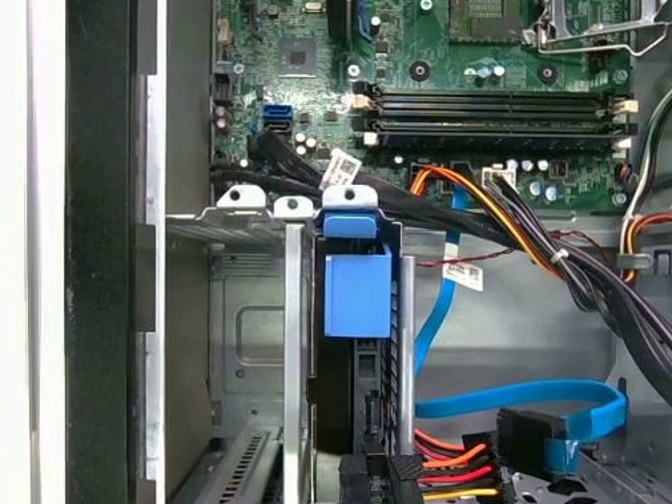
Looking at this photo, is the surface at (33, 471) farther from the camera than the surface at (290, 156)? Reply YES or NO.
YES

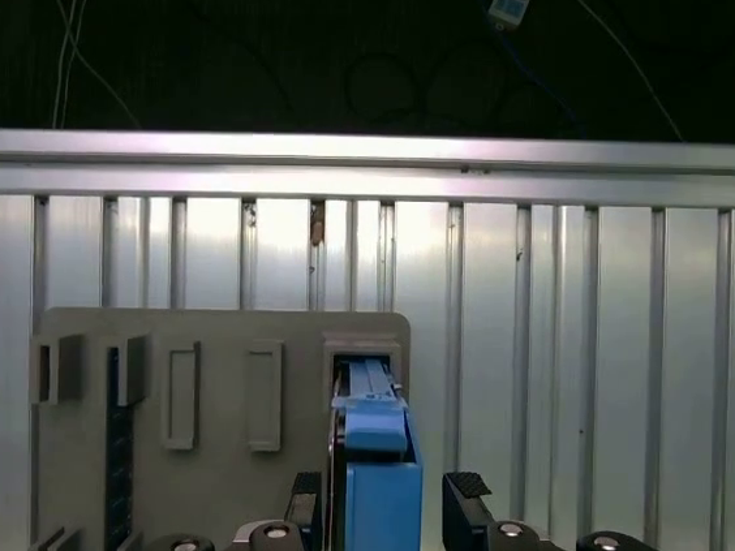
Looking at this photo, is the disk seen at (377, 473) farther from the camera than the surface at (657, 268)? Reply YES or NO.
NO

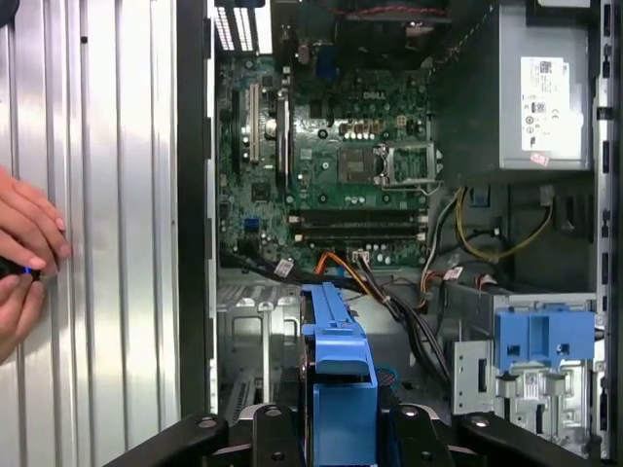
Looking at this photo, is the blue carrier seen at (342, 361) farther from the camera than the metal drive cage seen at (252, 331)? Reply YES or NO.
NO

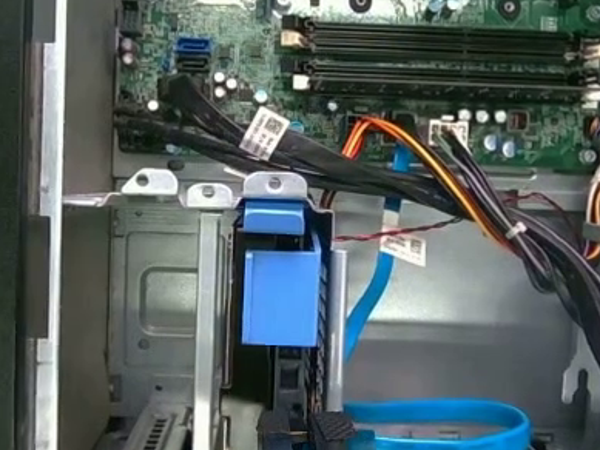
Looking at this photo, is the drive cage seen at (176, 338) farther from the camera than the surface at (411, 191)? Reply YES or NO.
YES

